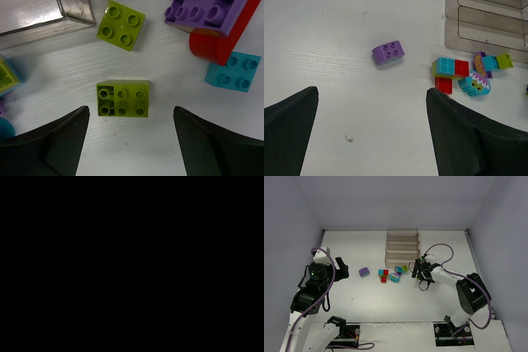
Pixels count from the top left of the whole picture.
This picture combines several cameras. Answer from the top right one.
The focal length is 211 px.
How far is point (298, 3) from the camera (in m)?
0.457
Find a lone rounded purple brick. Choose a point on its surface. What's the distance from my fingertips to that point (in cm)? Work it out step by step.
Where the fingertips would meet: at (370, 91), depth: about 14.9 cm
Lone rounded purple brick: at (389, 52), depth: about 41.5 cm
Forward = object depth - fingertip depth = 41.5 - 14.9 = 26.6 cm
Right of the fingertips: about 2.7 cm
Down from the fingertips: about -4.7 cm
Total distance = sqrt(forward^2 + right^2 + down^2) = sqrt(26.6^2 + 2.7^2 + (-4.7)^2) = 27.1 cm
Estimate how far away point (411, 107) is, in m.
0.438
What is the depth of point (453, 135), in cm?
9.6
